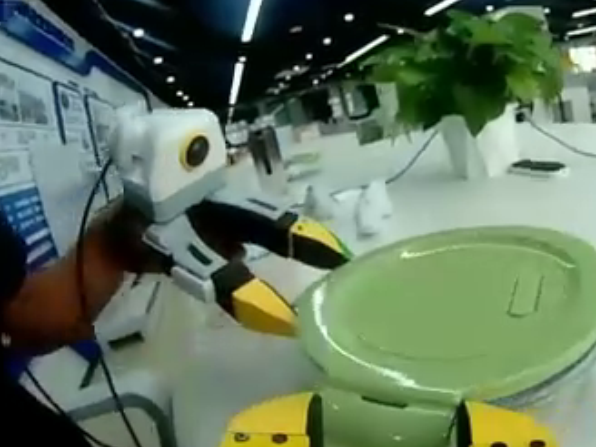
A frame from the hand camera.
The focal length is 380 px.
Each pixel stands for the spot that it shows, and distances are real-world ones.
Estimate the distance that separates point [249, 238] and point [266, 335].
9.9 cm

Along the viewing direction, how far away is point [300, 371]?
28.0 cm

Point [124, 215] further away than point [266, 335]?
Nope

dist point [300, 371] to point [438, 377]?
17.2 cm

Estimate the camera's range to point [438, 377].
12.5 cm

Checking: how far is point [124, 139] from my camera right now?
25.0 cm

